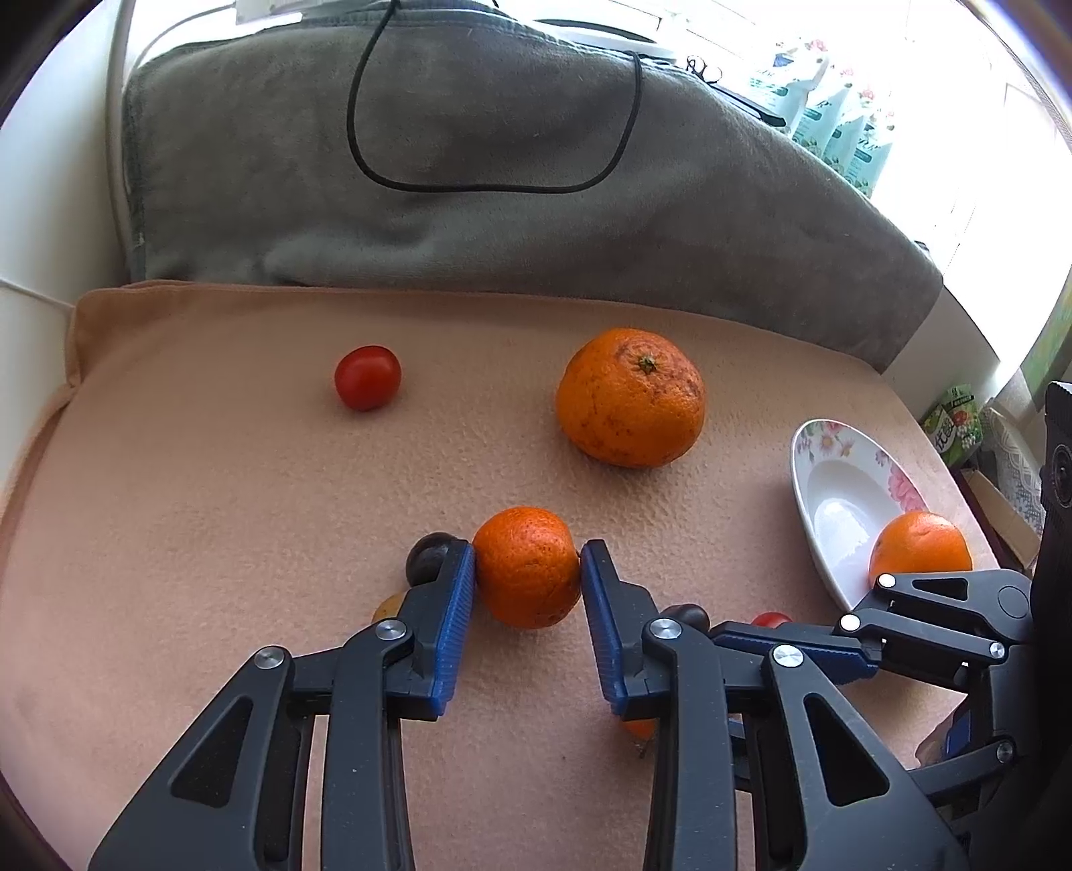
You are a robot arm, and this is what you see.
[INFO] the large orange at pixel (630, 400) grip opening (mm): 67
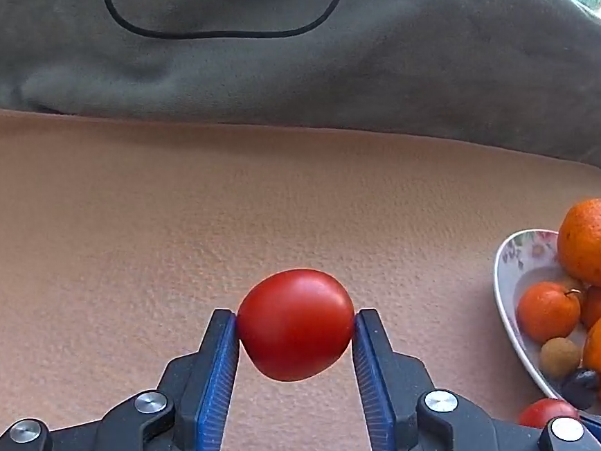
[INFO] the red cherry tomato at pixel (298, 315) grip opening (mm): 31
